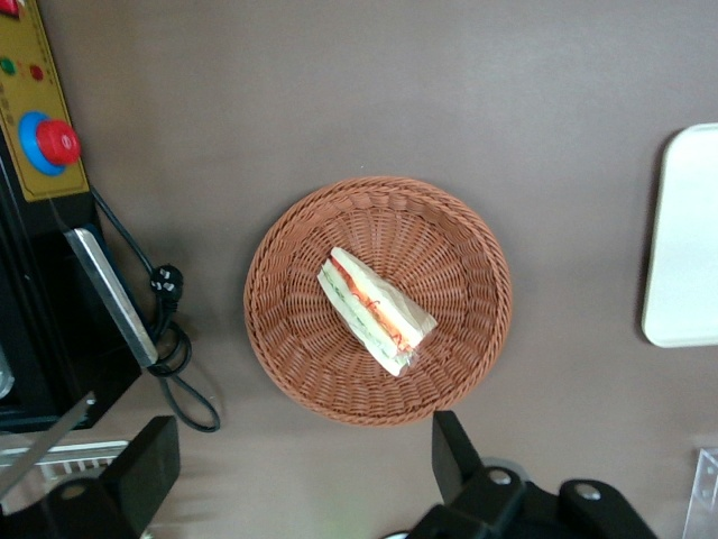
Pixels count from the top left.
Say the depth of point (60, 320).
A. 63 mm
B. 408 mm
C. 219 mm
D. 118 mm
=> B
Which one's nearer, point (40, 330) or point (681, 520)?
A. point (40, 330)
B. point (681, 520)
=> A
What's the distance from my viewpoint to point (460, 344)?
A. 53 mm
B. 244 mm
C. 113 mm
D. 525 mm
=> D
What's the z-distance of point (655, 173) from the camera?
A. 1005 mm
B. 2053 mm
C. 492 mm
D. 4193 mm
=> C
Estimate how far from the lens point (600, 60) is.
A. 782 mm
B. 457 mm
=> B
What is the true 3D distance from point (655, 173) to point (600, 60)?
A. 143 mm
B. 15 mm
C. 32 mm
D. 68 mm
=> A
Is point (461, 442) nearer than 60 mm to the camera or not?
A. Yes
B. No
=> B
